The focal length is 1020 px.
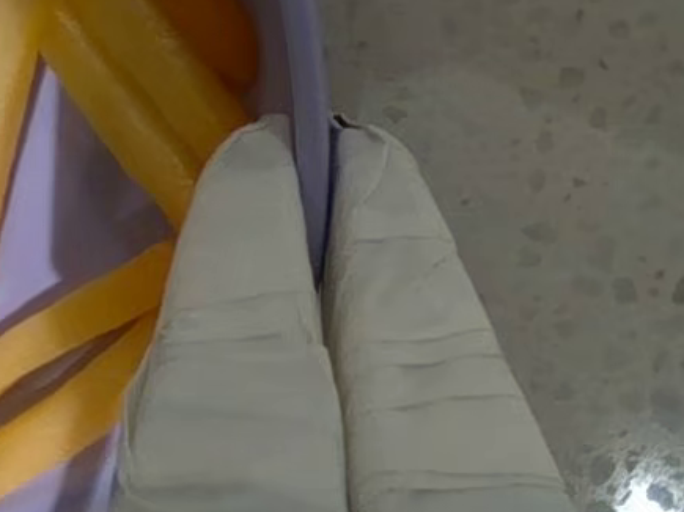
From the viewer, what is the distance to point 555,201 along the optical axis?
0.489 feet

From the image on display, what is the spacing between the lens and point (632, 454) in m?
0.16

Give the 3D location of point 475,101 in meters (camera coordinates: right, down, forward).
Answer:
(0.018, -0.022, 0.147)

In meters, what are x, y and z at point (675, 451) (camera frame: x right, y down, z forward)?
(0.048, 0.029, 0.158)

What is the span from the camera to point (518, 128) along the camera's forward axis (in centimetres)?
14.7

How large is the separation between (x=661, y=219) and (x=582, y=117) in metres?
0.02

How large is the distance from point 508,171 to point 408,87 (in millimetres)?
19

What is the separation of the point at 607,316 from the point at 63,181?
0.09m

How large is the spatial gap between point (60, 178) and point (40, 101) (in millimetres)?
13

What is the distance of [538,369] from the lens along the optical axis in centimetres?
15.8

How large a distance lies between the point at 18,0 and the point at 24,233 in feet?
0.14

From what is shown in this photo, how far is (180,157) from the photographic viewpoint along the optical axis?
142 millimetres

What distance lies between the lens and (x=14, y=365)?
167 millimetres

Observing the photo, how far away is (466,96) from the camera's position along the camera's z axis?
14.6cm

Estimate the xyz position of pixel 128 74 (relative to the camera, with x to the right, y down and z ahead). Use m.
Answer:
(-0.031, -0.026, 0.143)

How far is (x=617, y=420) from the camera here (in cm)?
15.9

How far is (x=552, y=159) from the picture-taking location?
14.7 cm
